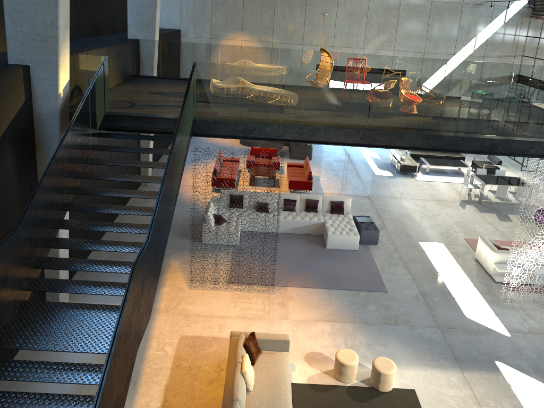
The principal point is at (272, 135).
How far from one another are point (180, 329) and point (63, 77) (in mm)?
5160

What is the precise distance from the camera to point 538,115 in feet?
38.9

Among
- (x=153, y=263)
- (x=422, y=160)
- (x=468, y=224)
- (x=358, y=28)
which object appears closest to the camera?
(x=153, y=263)

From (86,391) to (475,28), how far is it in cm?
2048

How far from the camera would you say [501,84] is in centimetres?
2007

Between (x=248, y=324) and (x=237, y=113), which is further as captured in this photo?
(x=237, y=113)

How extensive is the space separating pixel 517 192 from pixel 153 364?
42.7ft

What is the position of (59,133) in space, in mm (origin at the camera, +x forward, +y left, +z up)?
(8212, 3739, 50)

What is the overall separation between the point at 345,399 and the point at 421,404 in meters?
1.24

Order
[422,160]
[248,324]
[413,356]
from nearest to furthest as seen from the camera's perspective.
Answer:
[413,356]
[248,324]
[422,160]

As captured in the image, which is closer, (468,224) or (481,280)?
(481,280)

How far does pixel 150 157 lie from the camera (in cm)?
1557

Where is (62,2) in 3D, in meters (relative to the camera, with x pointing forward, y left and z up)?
(7.72, 3.47, 2.20)

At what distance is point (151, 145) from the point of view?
1553 cm

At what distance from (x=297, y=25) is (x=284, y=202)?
406 inches

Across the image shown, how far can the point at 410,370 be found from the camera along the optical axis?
8.31 meters

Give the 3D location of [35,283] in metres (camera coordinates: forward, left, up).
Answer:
(6.60, 3.35, -2.09)

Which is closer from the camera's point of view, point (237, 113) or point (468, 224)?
point (468, 224)

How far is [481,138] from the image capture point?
932 cm

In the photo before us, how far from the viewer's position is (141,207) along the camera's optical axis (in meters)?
7.73

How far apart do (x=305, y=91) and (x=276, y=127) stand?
6926 mm

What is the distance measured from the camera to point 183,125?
8.14m

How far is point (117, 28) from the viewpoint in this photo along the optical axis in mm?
16403
